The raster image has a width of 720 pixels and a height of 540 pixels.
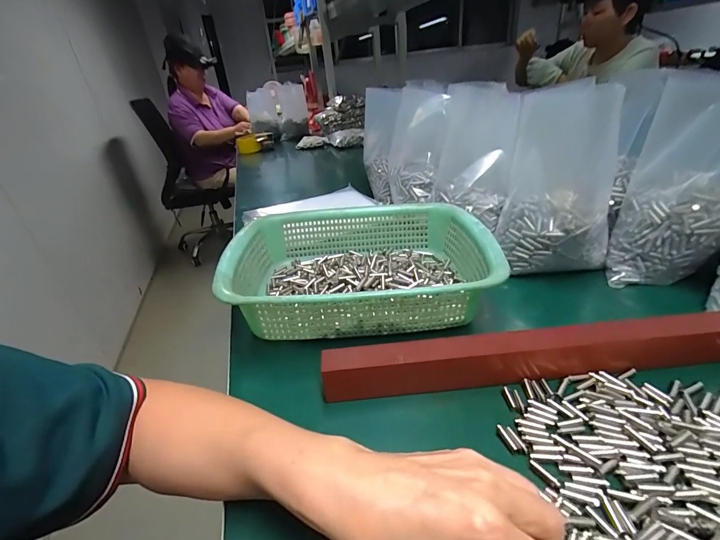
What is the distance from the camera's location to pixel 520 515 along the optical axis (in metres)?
0.171

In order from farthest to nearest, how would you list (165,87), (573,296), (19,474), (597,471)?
1. (165,87)
2. (573,296)
3. (597,471)
4. (19,474)

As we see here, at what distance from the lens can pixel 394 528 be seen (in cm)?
16.5

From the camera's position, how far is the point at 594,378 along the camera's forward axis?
0.997 ft

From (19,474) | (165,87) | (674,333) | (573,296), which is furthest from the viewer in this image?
(165,87)

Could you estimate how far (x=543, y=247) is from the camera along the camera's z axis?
0.430 m

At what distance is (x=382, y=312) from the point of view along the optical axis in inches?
13.65

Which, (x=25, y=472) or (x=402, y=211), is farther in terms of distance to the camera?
(x=402, y=211)

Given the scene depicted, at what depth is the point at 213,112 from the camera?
6.170ft

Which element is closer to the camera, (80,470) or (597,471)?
(80,470)

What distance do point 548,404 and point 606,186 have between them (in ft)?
0.934

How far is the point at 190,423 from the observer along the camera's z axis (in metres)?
0.247

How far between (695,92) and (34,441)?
0.614 metres

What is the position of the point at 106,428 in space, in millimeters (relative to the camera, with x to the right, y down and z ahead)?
(-165, 103, 231)

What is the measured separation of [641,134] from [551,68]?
1011 millimetres

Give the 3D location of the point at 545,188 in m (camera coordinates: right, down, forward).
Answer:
(0.249, -0.109, 0.475)

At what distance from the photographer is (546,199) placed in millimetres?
458

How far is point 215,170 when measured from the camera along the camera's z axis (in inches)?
81.25

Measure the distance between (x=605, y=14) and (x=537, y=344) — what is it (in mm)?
1304

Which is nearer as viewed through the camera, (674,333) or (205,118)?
(674,333)

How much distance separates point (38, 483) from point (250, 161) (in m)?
1.324

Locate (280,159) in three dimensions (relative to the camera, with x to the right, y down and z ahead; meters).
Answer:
(-0.290, -0.405, 1.299)

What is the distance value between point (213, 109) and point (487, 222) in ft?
6.036
